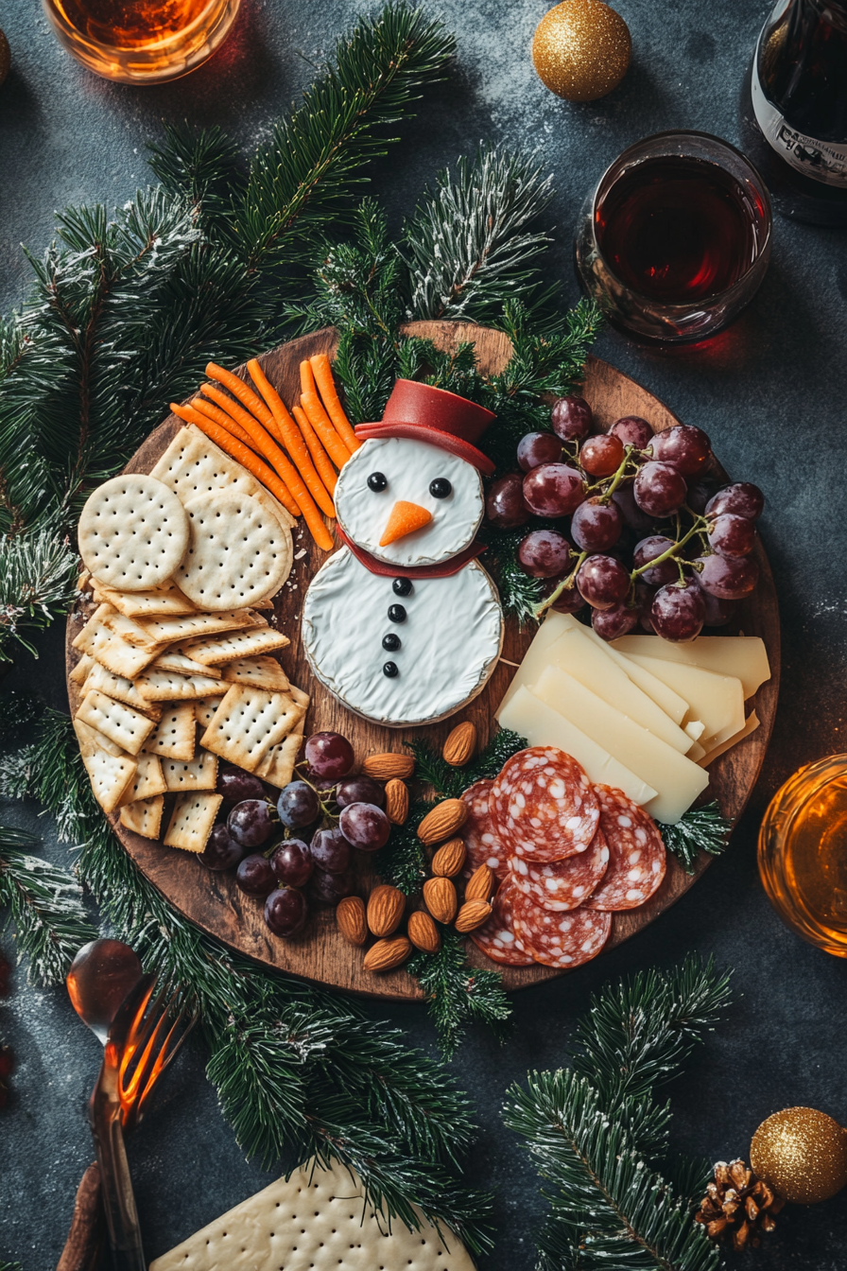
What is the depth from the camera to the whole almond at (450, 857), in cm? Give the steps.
Opposite edges: (450, 839), (450, 877)
Real span parallel to the image plane ≈ 2.0 cm
Apparent span = 877 − 839 = 38 px
Focal length ≈ 1690 px
Depth = focal length × real span / apparent span = 1690 × 2.0 / 38 = 88.9 cm
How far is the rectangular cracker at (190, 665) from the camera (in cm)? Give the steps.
Opposite edges: (153, 660), (221, 674)
Real span parallel to the image plane ≈ 3.6 cm
Apparent span = √((221 − 153)² + (674 − 660)²) = 69 px
Depth = focal length × real span / apparent span = 1690 × 3.6 / 69 = 88.2 cm
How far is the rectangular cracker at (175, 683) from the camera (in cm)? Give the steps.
Opposite edges: (133, 681), (225, 693)
Real span parallel to the image plane ≈ 4.9 cm
Apparent span = √((225 − 133)² + (693 − 681)²) = 93 px
Depth = focal length × real span / apparent span = 1690 × 4.9 / 93 = 89.0 cm
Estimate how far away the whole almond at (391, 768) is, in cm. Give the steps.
Opposite edges: (361, 767), (414, 767)
Real span parallel to the image plane ≈ 2.8 cm
Apparent span = 414 − 361 = 53 px
Depth = focal length × real span / apparent span = 1690 × 2.8 / 53 = 89.3 cm
